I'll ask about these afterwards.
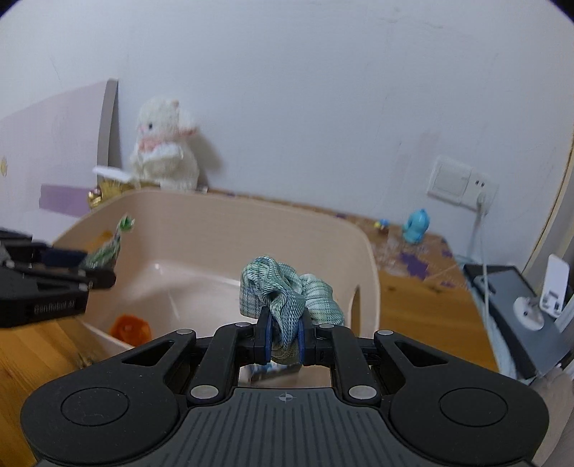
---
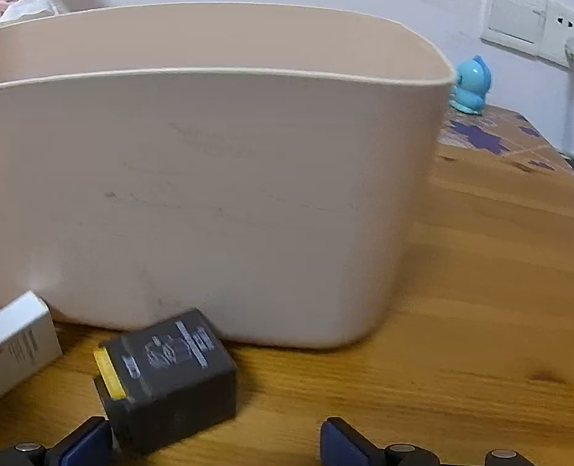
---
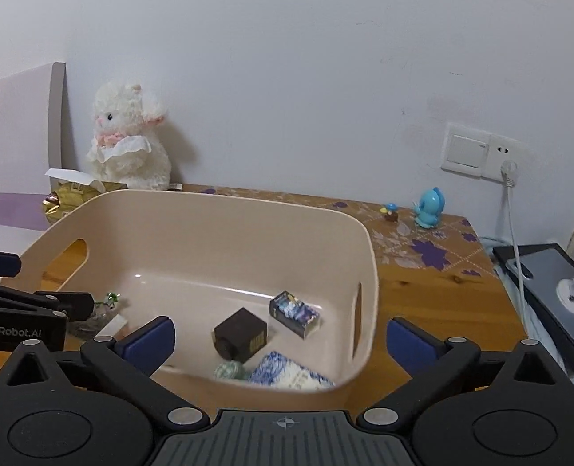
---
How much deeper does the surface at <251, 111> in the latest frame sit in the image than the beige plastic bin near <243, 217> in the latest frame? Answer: Just about 22.8 centimetres.
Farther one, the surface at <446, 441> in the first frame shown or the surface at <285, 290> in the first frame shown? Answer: I think the surface at <285, 290> in the first frame shown.
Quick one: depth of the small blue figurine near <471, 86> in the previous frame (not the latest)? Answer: 50.2 centimetres.
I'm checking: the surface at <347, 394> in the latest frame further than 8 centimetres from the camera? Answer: yes
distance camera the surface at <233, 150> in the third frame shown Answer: 60.7 centimetres.
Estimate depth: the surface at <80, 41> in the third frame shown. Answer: It's 51.2 centimetres away.
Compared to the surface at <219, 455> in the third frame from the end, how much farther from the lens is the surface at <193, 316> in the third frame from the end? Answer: The surface at <193, 316> in the third frame from the end is farther by 26.0 centimetres.
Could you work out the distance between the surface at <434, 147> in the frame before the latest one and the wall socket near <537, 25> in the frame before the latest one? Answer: Roughly 53.8 centimetres.
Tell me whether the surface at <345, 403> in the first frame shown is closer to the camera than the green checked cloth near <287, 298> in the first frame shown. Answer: yes
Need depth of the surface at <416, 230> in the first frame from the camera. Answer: Roughly 48.6 centimetres from the viewpoint.
